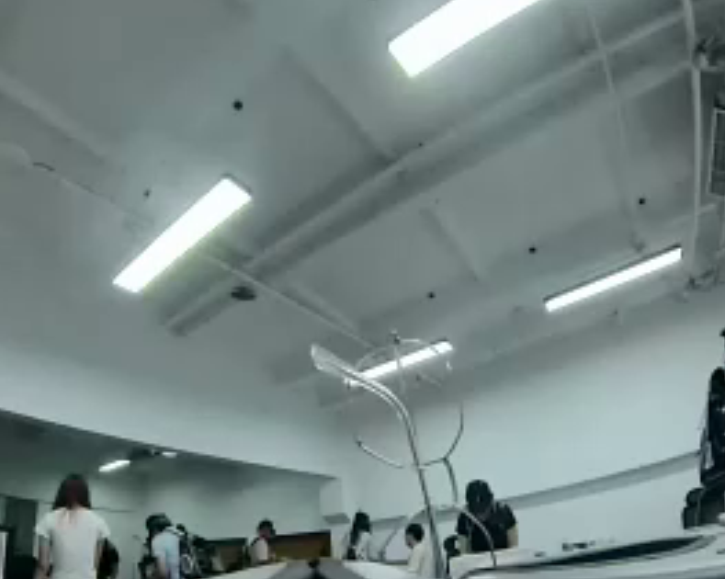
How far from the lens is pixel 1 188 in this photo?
98.01 inches

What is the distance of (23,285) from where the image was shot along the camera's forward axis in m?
2.76

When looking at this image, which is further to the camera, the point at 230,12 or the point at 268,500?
the point at 268,500

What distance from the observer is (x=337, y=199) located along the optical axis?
3196 millimetres

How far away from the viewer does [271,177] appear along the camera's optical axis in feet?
9.91

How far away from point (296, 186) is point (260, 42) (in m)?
1.07

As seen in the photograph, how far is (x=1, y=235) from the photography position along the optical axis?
2.71 metres

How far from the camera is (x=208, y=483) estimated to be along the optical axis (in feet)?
16.48

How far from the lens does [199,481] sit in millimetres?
5025

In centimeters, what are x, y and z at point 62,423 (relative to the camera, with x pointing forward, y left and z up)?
(266.3, 236.9, -99.9)

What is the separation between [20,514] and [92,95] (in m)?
4.80

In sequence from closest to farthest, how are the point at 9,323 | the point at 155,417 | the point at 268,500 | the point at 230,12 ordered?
1. the point at 230,12
2. the point at 9,323
3. the point at 155,417
4. the point at 268,500

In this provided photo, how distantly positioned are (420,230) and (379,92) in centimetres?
124.4

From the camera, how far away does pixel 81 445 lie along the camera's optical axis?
4.52m

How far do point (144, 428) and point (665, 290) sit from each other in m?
5.58

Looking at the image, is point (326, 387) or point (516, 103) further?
point (326, 387)

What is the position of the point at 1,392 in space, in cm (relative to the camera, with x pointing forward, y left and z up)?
(234.5, 266.5, -68.1)

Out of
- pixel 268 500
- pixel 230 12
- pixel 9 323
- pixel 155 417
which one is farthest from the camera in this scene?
pixel 268 500

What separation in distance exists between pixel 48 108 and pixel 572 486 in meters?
5.68

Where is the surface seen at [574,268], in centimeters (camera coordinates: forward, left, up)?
(408.3, -212.8, 24.8)

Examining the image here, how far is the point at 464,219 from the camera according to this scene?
347.5 centimetres

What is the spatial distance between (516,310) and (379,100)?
2821 mm

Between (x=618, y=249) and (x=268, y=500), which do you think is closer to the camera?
(x=618, y=249)
